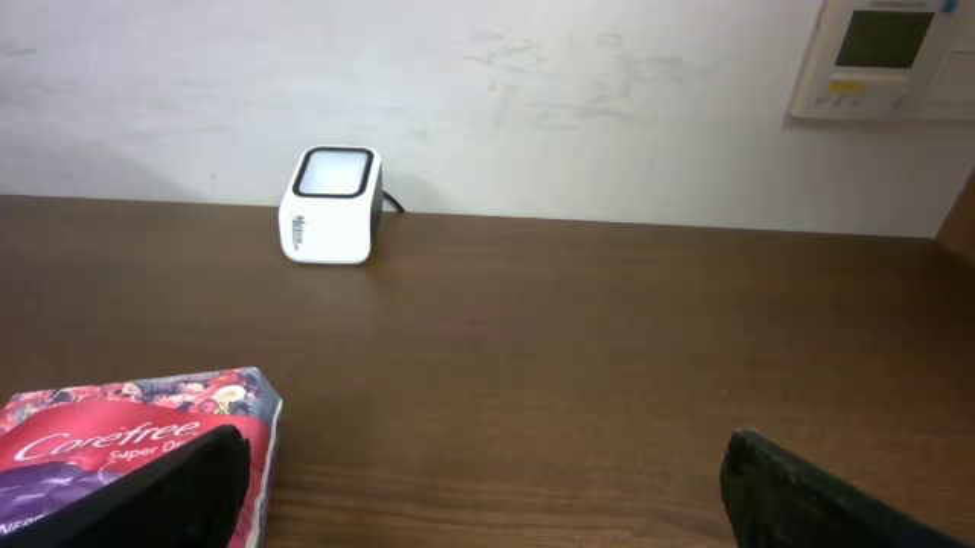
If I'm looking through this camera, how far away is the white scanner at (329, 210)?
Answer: Approximately 48.1 cm.
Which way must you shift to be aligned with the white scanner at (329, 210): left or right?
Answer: My answer: left.
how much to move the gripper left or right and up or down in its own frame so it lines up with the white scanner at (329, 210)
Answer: The gripper should go 15.2 cm to the left and 7.4 cm down.
